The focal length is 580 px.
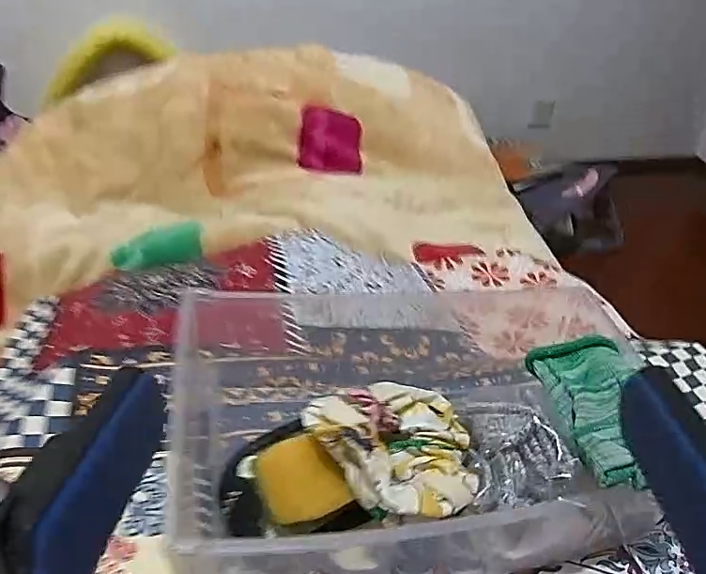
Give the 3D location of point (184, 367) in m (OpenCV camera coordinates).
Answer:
(-0.081, 0.040, 0.268)

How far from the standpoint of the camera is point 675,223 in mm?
1799

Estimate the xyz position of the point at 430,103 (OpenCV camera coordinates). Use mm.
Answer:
(112, -265, 804)

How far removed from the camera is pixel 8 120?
2.455 ft

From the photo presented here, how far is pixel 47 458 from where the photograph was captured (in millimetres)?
83

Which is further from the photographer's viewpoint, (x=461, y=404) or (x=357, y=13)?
(x=357, y=13)

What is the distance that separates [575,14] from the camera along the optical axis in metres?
1.567

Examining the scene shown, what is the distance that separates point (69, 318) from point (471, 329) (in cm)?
31.8

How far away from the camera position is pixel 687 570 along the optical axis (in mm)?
267

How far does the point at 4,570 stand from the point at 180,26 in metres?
1.492

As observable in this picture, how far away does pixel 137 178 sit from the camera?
64.7 cm

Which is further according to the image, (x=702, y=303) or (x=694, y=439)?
(x=702, y=303)

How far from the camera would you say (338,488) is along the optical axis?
0.238 meters

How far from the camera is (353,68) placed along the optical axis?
2.500 ft

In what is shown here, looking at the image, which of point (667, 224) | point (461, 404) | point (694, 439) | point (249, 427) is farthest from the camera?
point (667, 224)

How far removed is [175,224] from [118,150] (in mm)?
164

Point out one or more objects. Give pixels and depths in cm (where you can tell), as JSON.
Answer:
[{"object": "yellow floral cloth", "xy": [392, 450], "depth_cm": 25.9}, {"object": "green knit sock", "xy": [585, 411], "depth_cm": 25.6}, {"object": "heaped yellow quilt", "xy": [242, 149], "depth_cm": 67.1}, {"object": "clear plastic box", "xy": [242, 356]}]

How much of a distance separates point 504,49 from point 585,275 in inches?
28.31
